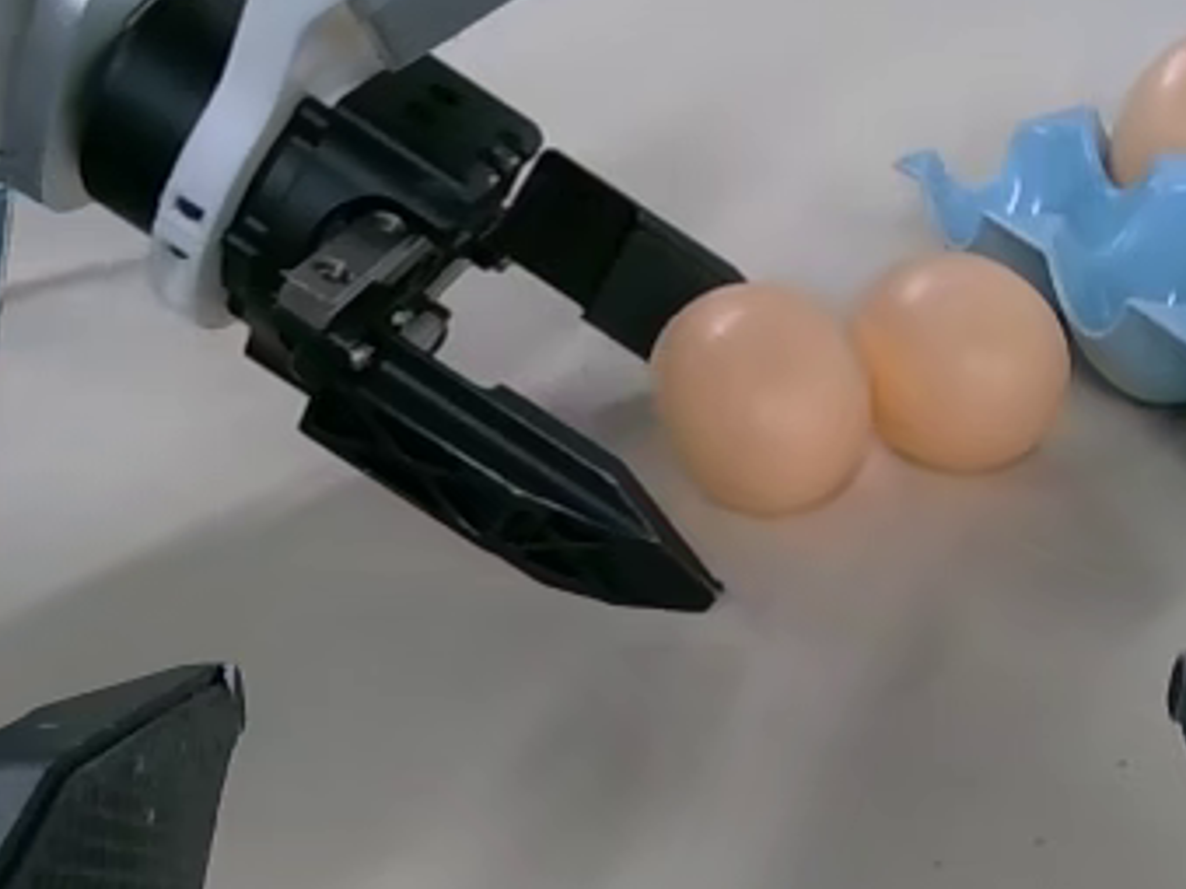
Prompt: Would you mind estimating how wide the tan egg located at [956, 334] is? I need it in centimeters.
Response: 3.8 centimeters

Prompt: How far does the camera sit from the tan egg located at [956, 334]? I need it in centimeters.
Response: 26.8 centimeters

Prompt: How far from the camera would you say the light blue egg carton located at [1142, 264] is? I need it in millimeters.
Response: 303 millimeters

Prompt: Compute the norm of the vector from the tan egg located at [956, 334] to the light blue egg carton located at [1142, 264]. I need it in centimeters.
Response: 6.5 centimeters

